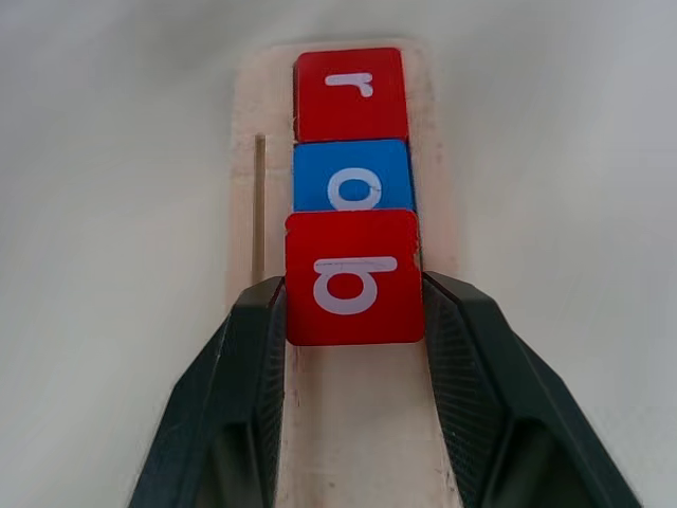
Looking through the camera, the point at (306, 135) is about 112mm away.
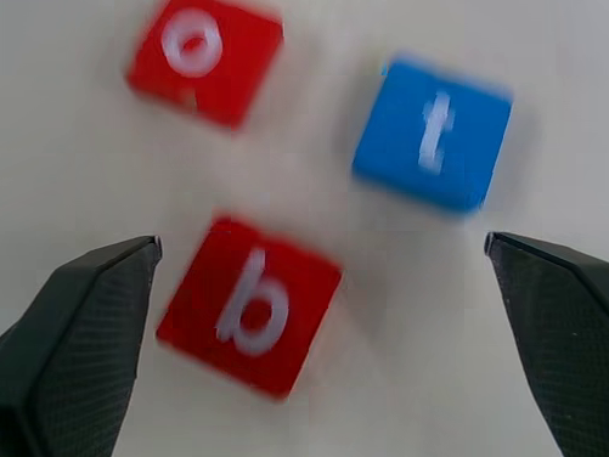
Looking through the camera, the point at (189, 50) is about 123mm away.
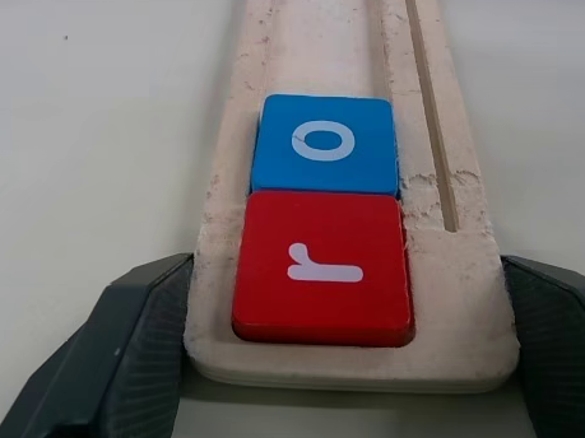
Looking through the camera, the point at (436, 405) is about 91mm away.
